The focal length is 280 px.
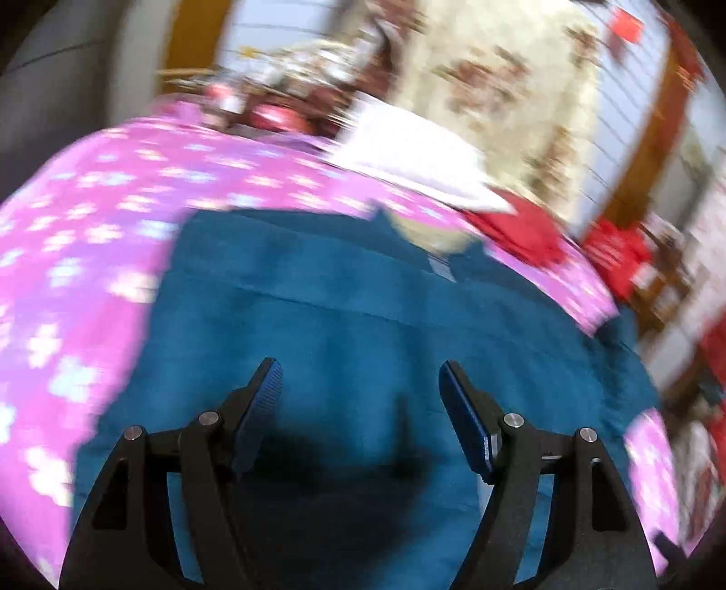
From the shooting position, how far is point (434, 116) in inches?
28.42

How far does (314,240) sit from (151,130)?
0.554 m

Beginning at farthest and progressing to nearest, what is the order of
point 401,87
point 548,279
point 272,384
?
point 401,87
point 548,279
point 272,384

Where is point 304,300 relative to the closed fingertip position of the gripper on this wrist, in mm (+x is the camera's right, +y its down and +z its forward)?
(-39, -33, 67)

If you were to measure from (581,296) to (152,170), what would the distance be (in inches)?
36.79

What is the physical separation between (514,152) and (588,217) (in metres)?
0.596

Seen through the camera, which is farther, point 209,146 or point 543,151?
point 543,151

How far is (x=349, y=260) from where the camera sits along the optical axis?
0.820ft

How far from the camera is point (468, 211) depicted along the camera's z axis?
0.565 meters

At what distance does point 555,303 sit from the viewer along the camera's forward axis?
1.237 ft

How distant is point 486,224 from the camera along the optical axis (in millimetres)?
550

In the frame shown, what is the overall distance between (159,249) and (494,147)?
3.308 feet

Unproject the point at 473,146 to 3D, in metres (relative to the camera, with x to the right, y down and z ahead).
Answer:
(0.366, -0.486, 0.757)

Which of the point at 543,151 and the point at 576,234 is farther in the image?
the point at 576,234

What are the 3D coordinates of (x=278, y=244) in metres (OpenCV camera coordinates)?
(-0.070, -0.046, 0.233)

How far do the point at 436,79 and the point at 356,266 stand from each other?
78.0cm

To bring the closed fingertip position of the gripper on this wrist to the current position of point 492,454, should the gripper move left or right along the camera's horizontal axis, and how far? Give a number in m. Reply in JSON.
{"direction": "right", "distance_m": 0.038}

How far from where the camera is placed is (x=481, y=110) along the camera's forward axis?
688 mm

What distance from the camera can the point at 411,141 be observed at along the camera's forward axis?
0.597 metres

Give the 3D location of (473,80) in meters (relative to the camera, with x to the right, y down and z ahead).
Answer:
(0.352, -0.674, 0.620)

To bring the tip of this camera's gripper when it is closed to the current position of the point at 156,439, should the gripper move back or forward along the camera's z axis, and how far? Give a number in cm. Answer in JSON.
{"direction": "back", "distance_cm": 6.9}

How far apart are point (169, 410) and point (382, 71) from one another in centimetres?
90.9

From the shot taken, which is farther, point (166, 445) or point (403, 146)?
point (403, 146)

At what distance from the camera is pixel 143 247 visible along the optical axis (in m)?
0.224

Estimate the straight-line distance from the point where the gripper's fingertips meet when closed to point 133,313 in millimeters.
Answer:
193

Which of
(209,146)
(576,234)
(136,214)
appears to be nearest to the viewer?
(136,214)

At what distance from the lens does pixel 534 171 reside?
0.778 metres
